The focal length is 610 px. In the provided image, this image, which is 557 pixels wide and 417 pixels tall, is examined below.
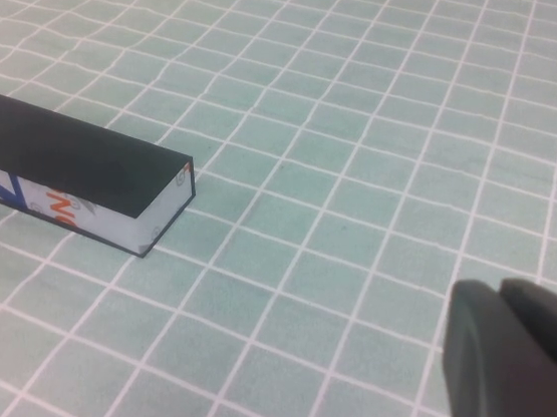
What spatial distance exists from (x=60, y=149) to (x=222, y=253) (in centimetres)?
13.5

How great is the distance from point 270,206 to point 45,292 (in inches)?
6.49

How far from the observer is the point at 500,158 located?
1.632 feet

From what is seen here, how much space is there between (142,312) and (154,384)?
0.05 m

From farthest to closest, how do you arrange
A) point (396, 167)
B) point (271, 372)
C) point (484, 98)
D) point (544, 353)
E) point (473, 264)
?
1. point (484, 98)
2. point (396, 167)
3. point (473, 264)
4. point (271, 372)
5. point (544, 353)

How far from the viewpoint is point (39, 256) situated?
1.342ft

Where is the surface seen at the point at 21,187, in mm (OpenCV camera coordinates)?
(-174, -14, 413)

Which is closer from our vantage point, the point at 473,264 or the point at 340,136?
the point at 473,264

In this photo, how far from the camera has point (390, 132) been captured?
52.0cm

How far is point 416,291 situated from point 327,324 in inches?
2.57

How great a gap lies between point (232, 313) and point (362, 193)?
147 millimetres

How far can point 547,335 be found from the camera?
0.289ft

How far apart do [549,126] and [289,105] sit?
22.3 centimetres

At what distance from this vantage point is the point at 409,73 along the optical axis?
23.17 inches

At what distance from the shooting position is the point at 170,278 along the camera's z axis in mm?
397

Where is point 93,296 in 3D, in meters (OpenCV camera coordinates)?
(-0.117, 0.056, 0.386)

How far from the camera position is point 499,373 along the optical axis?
0.227 ft

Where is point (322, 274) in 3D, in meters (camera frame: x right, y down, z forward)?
(0.029, 0.044, 0.404)

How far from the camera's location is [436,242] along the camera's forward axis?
1.404 feet

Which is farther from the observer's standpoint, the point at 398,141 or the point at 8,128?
the point at 398,141

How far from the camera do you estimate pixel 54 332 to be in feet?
1.20

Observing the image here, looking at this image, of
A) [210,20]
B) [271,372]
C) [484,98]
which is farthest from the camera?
[210,20]

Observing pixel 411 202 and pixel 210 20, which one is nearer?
pixel 411 202
